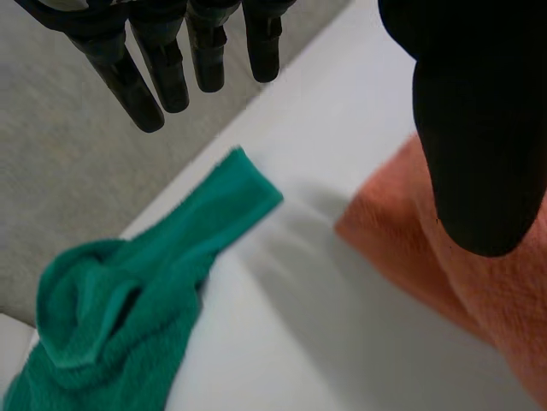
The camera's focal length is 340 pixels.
Could you work out the distance between the spot at x=313, y=398 and the spot at x=58, y=232? Give it in mm. Roughly is fine.

~518mm

is the spot at x=4, y=300 closer than 230mm to the camera
Return a boolean.

false

How much deeper does the spot at x=268, y=261 sit in the image than the spot at x=313, y=398? Give it in mm. Roughly is fine.

~83mm

What's the distance from my viewpoint to the spot at x=104, y=320? Give it in mm. Roughly is fine.

~264mm

Need depth of the spot at x=366, y=180 from the camera. Give it in mm. Roughly is fine.

~233mm

